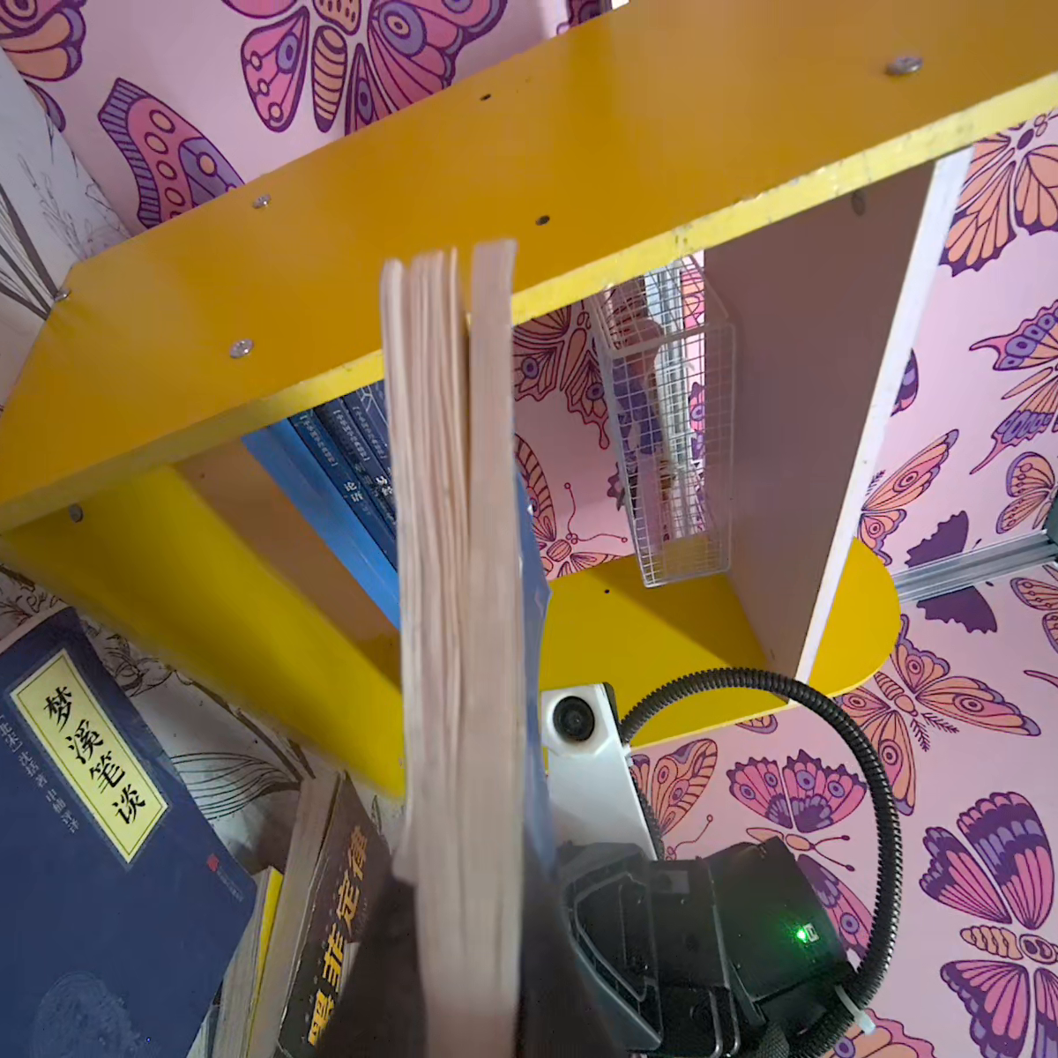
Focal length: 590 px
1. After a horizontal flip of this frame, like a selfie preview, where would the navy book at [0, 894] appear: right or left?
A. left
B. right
B
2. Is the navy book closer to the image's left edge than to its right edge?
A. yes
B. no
A
